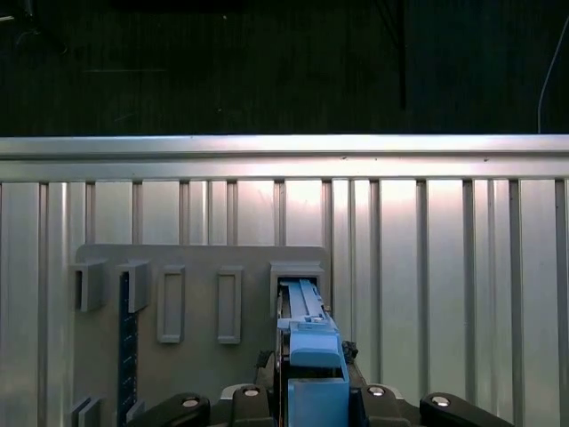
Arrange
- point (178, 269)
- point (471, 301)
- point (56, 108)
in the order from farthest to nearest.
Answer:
point (56, 108), point (471, 301), point (178, 269)

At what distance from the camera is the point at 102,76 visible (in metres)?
1.11

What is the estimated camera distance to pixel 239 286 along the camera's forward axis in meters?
0.28

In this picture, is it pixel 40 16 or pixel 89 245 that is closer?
pixel 89 245

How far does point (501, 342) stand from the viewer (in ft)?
0.96

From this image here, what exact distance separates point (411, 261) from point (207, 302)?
171 millimetres

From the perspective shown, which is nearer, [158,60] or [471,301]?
[471,301]

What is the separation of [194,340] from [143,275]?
2.58 inches

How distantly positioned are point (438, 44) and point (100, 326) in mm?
1244

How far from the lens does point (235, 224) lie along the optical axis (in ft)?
0.96

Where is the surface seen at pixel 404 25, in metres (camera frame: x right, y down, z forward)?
(0.387, -0.619, 1.119)

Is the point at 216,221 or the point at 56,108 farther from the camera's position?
the point at 56,108

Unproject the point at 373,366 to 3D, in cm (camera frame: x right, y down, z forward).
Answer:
(7.5, 12.3, 29.2)

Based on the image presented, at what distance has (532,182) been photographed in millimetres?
296

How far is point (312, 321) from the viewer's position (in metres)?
0.16

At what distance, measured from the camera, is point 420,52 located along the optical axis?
1.12 metres

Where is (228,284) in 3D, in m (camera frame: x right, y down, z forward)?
(-0.043, 0.051, 0.276)

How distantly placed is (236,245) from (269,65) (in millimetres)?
973

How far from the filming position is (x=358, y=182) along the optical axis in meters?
0.29

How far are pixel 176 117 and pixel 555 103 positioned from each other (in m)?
1.22

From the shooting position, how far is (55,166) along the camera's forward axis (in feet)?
0.95

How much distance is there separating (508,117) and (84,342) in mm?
1296

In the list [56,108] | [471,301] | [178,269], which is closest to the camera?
[178,269]
